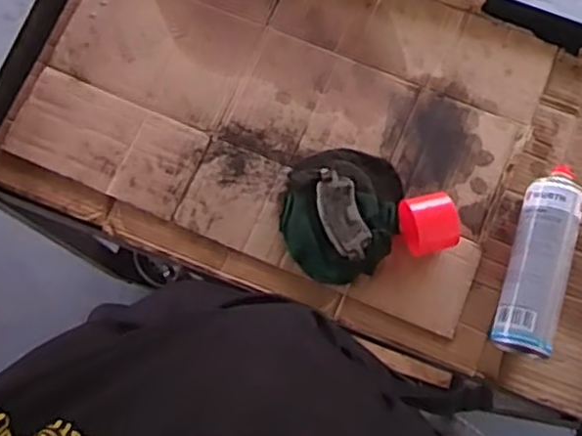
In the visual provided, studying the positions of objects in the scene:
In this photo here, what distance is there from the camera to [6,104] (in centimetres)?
85.9

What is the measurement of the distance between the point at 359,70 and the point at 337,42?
1.86 inches

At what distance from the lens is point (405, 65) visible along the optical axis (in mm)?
872

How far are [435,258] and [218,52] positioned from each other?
370 mm

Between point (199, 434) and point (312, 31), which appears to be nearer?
point (199, 434)

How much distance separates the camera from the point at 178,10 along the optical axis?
0.896m

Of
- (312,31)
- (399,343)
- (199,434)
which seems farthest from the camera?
(312,31)

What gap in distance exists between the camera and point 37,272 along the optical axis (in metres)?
1.847

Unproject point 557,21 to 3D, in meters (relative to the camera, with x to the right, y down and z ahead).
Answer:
(0.330, -0.243, 0.870)

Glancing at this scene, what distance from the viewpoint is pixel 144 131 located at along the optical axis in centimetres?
85.9

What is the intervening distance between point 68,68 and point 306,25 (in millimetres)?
301

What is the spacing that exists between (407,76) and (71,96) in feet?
1.354

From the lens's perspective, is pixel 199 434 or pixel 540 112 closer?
pixel 199 434

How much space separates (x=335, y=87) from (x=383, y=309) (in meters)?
0.281

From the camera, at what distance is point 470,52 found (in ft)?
2.842

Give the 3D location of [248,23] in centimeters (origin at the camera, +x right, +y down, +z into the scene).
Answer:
(-5.3, -24.7, 89.5)

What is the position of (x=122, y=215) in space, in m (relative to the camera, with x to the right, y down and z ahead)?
(-0.199, -0.003, 0.833)

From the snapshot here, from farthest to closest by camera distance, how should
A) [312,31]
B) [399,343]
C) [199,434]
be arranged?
[312,31] → [399,343] → [199,434]

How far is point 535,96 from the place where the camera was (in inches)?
33.93

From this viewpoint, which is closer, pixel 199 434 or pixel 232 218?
pixel 199 434

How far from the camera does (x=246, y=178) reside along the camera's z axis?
84.4cm

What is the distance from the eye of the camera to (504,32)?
0.876 meters

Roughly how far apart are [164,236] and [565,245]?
0.451 m
